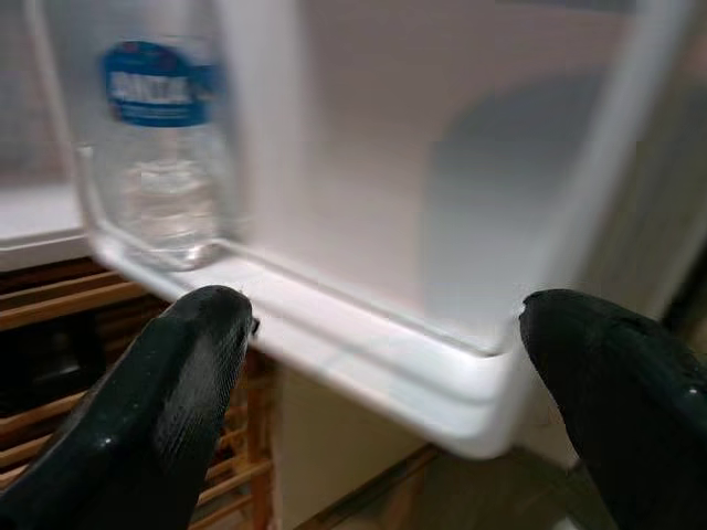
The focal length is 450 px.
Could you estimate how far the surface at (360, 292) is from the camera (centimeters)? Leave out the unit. 29.0
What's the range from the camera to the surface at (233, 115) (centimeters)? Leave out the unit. 28.0
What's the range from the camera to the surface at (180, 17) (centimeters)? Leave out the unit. 25.7
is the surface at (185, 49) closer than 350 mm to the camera Yep
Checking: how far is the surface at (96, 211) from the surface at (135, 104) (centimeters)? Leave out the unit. 11.2
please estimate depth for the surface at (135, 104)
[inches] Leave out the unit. 10.1
